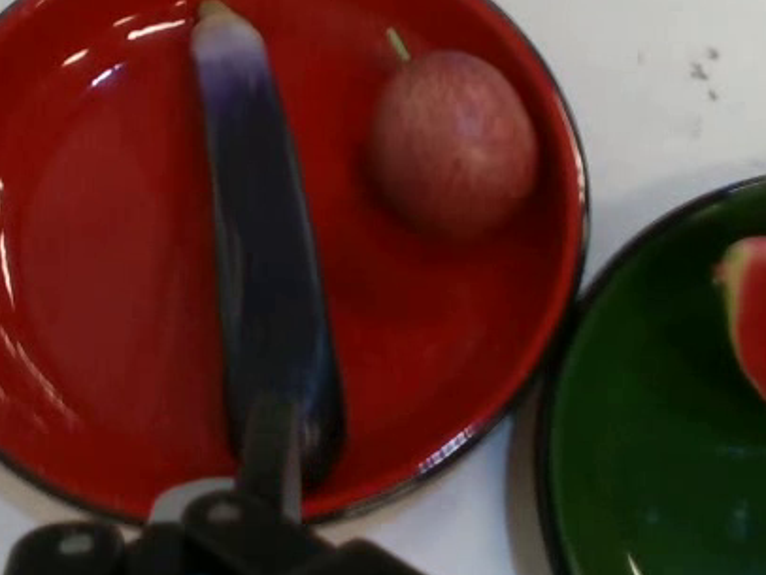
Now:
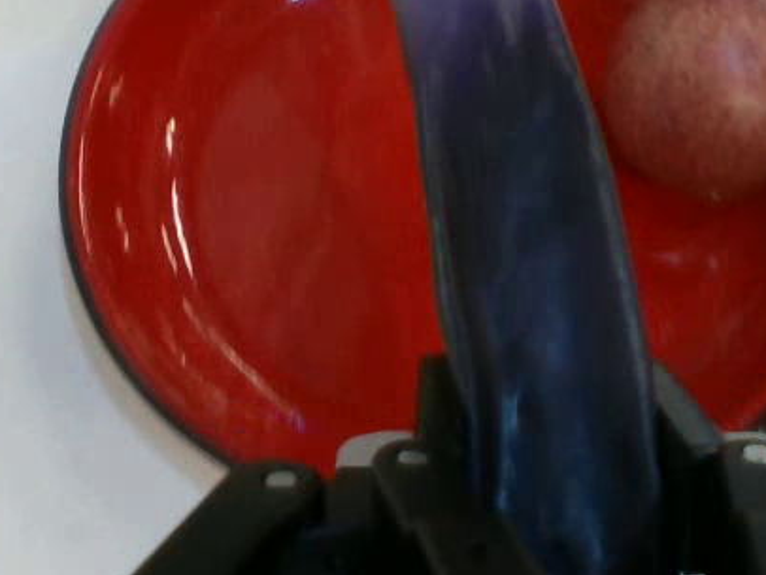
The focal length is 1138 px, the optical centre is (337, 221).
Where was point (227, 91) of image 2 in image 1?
[50, 154]
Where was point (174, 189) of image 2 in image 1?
[2, 242]
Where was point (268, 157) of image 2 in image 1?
[87, 212]
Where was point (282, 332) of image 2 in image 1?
[96, 366]
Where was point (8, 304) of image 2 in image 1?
out of view
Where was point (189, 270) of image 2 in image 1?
[14, 315]
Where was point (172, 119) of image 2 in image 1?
out of view
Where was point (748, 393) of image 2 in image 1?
[479, 397]
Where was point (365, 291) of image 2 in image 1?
[170, 326]
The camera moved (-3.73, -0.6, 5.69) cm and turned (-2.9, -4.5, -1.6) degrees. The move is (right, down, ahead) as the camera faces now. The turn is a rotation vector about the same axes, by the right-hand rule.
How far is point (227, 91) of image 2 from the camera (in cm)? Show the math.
Same point in image 1: (50, 154)
Lens distortion: small
Corrected for the turn = (50, 154) rotated by (2.9, 4.5, 1.6) degrees = (145, 91)
Disparity in x = 145 − 227 = -82 px
Pixels from centre = 145 − 337 = -192 px
Depth = (focal length × move right − pixels from centre × move ahead) ÷ disparity = (1138 × (-3.73) − (-192) × 5.69) ÷ (-82) = (-4244.74 − (-1092.48)) ÷ (-82) = -3152.26 ÷ (-82) = 38.4 cm
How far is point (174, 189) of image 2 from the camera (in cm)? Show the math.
Same point in image 1: (2, 242)
Lens distortion: small
Corrected for the turn = (2, 242) rotated by (2.9, 4.5, 1.6) degrees = (97, 177)
Disparity in x = 97 − 174 = -77 px
Pixels from centre = 97 − 337 = -240 px
Depth = (focal length × move right − pixels from centre × move ahead) ÷ disparity = (1138 × (-3.73) − (-240) × 5.69) ÷ (-77) = (-4244.74 − (-1365.6)) ÷ (-77) = -2879.14 ÷ (-77) = 37.4 cm
